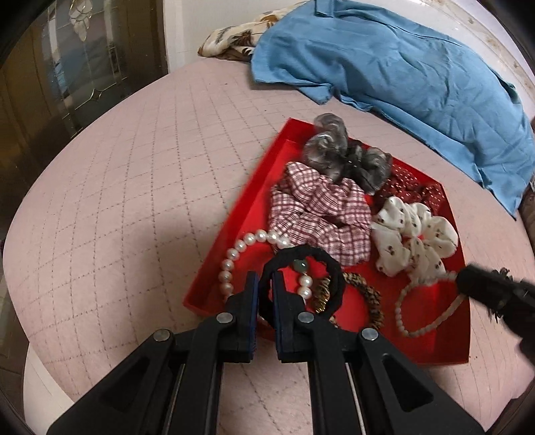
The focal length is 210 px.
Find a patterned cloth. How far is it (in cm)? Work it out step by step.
Pixel: (313, 210)
Edges: (270, 189), (370, 232)
Size in pixels = sqrt((370 - 270)^2 + (232 - 189)^2) = 109 px
True size: about 8.8 cm
Depth = focal length * true size / size in pixels = 210 * 8.8 / 109 = 17.0 cm
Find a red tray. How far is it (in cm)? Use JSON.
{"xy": [420, 302], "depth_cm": 14.2}
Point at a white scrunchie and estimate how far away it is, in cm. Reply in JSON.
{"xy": [398, 219], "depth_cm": 15.6}
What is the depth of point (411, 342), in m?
0.121
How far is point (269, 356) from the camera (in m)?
0.117
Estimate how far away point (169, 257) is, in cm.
15.0
